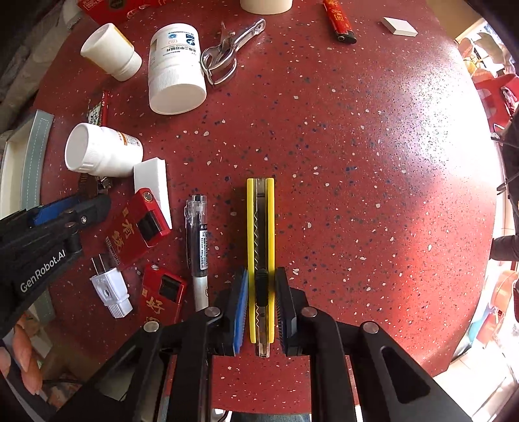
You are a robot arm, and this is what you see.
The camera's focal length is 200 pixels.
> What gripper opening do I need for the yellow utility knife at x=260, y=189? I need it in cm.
1.6 cm
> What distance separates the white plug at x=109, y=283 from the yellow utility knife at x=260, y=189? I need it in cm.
14.4 cm
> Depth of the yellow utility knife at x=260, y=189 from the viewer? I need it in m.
0.119 m
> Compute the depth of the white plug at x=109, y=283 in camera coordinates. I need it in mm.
125 mm
